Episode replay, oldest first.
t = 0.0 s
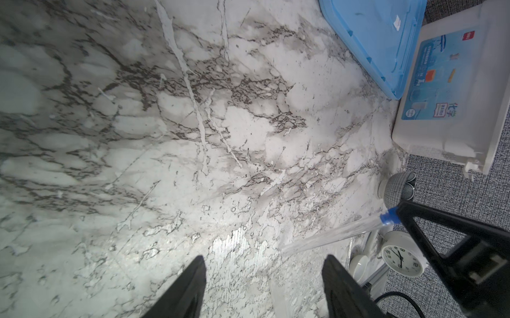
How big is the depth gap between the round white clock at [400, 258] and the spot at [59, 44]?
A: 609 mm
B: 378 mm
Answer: B
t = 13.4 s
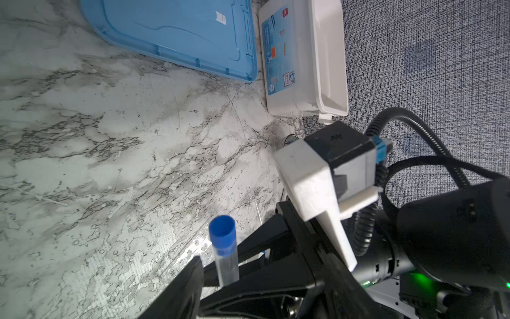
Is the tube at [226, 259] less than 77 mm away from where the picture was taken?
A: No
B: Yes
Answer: A
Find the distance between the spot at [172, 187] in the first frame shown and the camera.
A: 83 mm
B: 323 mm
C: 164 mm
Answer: C
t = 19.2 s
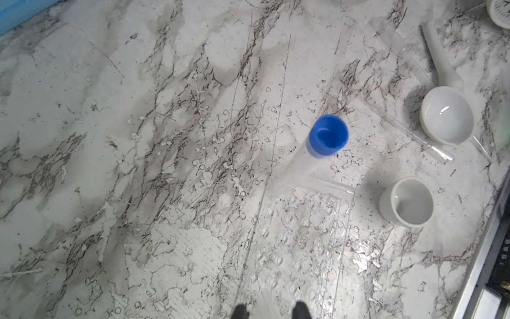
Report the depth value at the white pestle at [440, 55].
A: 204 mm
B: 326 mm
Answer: B
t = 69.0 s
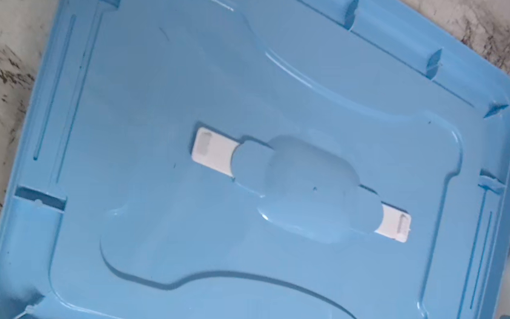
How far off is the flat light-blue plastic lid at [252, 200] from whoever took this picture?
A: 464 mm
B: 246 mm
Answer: B
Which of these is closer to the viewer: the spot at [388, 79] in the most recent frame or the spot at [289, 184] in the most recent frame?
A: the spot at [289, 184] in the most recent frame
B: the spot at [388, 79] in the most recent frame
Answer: A
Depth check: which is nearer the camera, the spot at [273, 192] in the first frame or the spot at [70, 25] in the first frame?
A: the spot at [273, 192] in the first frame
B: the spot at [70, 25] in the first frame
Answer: B
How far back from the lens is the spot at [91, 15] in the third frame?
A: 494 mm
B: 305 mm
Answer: B
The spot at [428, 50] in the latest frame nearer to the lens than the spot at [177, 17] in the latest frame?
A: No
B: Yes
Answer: A
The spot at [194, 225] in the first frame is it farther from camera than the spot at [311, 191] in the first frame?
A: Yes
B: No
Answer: B
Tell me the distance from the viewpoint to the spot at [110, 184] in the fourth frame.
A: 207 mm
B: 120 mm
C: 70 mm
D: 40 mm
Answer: A
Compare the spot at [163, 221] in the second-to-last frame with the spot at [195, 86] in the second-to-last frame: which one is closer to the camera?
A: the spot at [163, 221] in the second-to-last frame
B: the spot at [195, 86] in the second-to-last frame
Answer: A
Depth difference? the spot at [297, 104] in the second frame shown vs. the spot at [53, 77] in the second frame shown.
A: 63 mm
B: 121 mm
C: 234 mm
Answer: C
